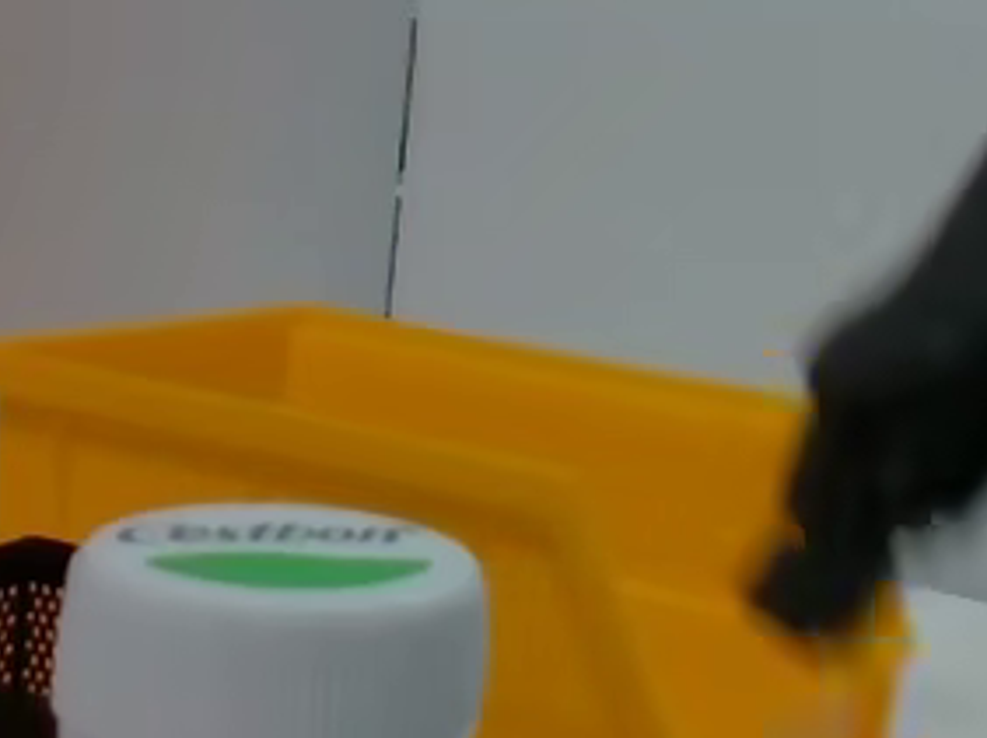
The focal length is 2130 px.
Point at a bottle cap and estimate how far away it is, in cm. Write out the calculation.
Position in the image: (267, 666)
Endpoints: (56, 661), (477, 708)
Size in the image = √((477 - 56)² + (708 - 661)²) = 424 px
True size ≈ 3.1 cm
Depth = focal length × true size / size in the image = 2130 × 3.1 / 424 = 15.6 cm
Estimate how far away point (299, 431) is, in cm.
49.6
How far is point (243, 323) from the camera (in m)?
0.63
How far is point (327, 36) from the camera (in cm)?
86.5
